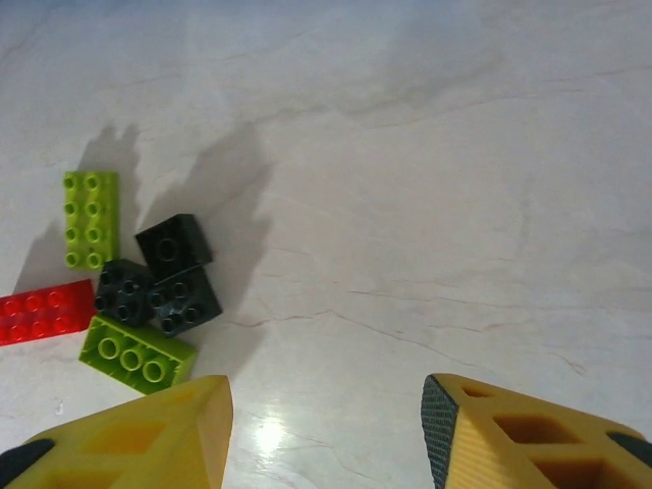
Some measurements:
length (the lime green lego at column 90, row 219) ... 6.1 cm
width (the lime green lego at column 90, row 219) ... 3.4 cm
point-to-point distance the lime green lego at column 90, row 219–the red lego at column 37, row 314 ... 6.8 cm
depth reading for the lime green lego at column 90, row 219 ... 25.1 cm
